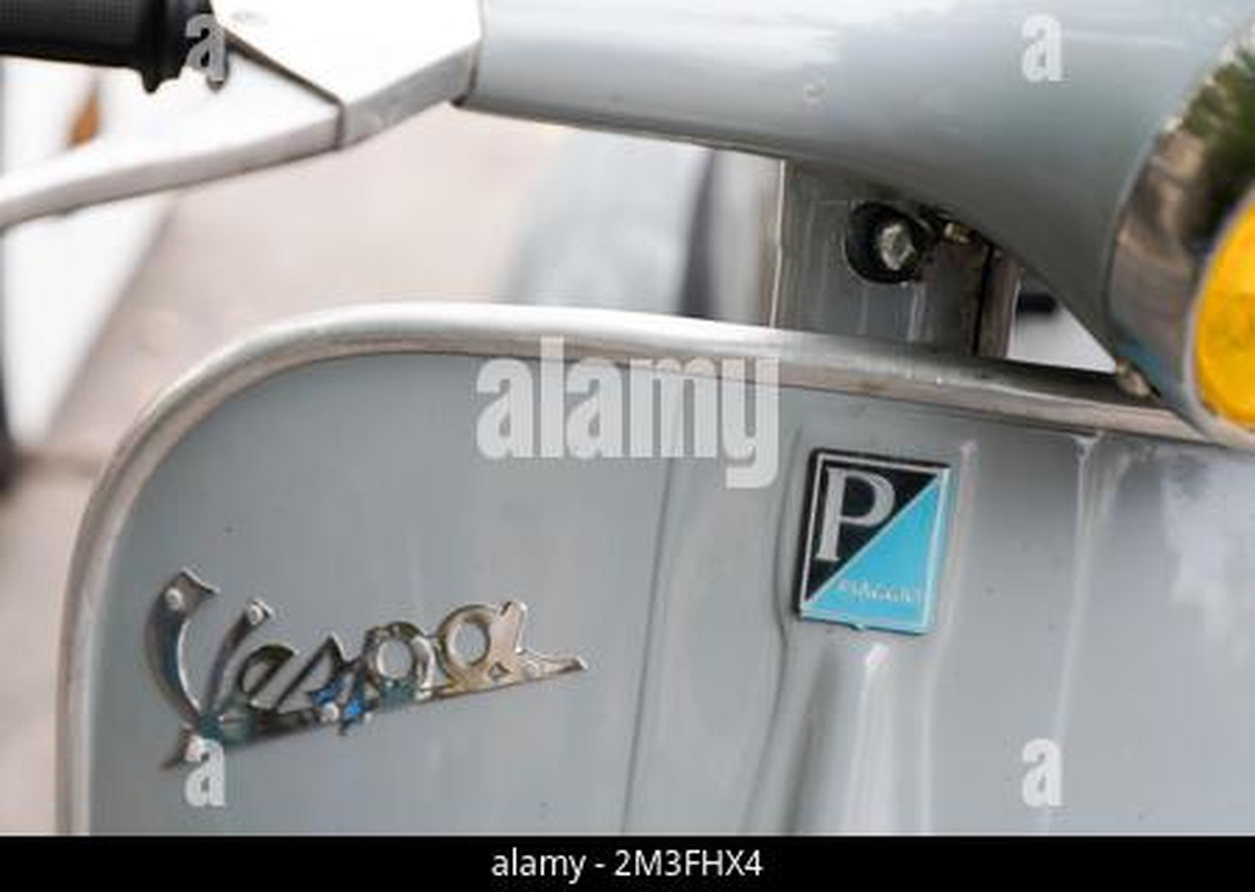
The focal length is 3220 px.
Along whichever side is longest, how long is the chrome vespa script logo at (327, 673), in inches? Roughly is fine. The longest side of the chrome vespa script logo at (327, 673) is approximately 5 in.
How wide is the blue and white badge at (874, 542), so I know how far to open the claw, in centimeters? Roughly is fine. To grasp the blue and white badge at (874, 542), the gripper must open about 4 cm.
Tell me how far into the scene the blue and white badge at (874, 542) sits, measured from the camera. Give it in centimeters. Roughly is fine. From where the picture was taken, the blue and white badge at (874, 542) is about 89 cm away.
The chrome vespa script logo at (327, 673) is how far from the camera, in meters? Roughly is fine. The z-distance from the camera to the chrome vespa script logo at (327, 673) is 0.93 m.
